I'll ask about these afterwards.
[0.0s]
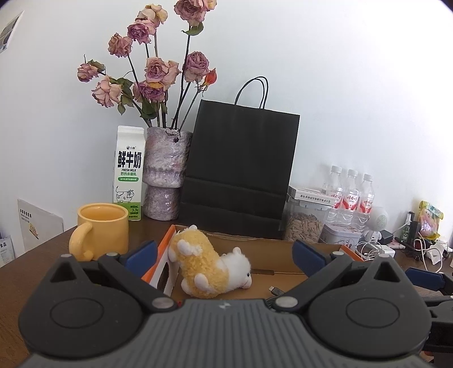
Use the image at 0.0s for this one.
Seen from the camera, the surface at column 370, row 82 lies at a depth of 533 mm.
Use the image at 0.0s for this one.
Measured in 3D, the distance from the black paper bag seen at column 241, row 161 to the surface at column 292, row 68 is 354 mm.
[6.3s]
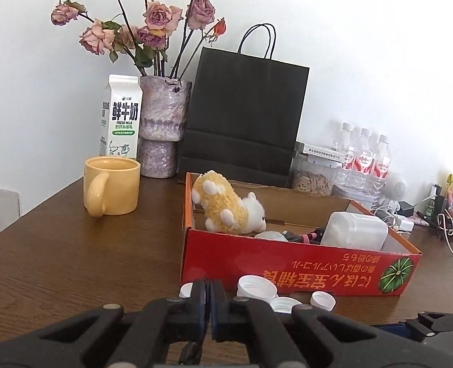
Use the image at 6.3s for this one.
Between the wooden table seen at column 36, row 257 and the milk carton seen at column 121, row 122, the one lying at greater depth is the milk carton.
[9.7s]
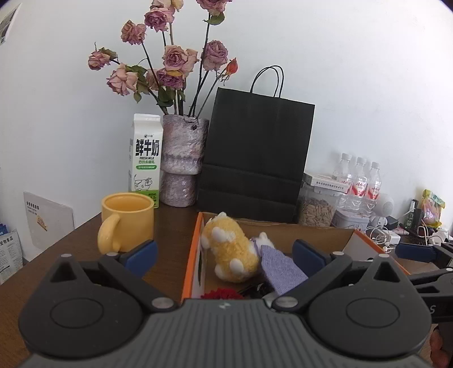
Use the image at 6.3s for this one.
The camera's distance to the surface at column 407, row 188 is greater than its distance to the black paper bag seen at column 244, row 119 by 161 mm.
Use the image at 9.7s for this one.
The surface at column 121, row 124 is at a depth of 627 mm.
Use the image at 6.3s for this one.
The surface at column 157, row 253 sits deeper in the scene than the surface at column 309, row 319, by 277 mm.
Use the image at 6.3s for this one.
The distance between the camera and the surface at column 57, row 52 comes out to 690 mm.
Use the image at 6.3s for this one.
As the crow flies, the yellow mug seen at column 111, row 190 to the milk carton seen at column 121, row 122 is 224 mm.
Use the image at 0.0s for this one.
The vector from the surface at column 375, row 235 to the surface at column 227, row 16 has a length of 883 mm.
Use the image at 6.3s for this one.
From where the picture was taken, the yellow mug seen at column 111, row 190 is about 423 mm away.
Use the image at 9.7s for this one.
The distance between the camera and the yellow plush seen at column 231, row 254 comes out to 276 mm.
